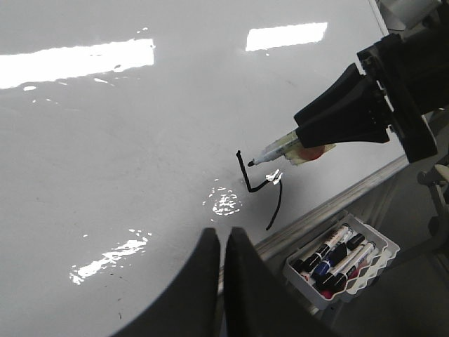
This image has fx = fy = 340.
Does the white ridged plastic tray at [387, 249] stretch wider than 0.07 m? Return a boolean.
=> True
